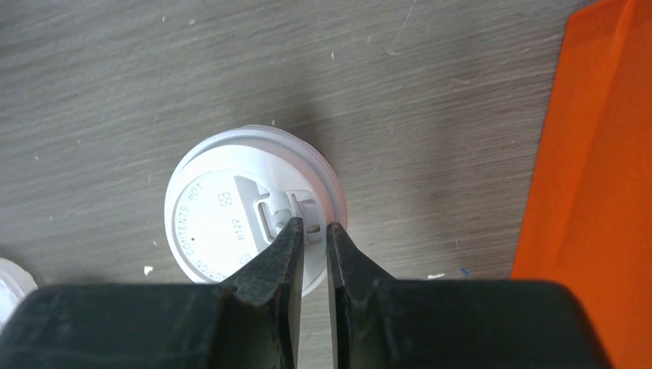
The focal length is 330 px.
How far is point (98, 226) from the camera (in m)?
0.283
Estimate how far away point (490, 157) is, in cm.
22.7
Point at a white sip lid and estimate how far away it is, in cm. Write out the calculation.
Position in the image: (254, 178)
Endpoints: (166, 196), (347, 218)
Span in the image = √((347 - 166)² + (218 - 196)²) = 182 px
Real span ≈ 8.5 cm
Distance = focal length · real span / span in the image = 330 · 8.5 / 182 = 15.4 cm
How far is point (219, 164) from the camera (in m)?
0.147
